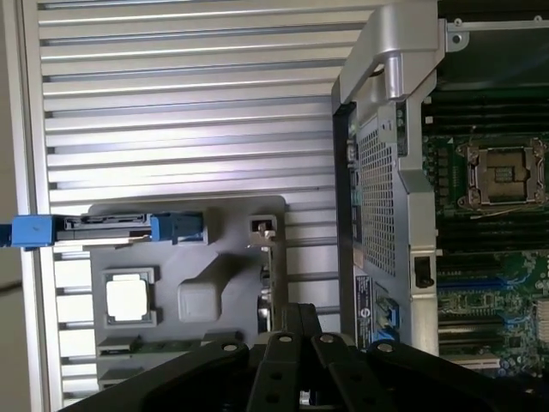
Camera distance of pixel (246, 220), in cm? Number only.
37.5
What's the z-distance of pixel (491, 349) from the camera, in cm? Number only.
36.1
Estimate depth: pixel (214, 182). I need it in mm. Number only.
380
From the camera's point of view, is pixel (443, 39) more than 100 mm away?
yes
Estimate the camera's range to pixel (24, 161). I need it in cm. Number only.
37.6
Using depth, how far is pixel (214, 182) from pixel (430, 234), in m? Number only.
0.241
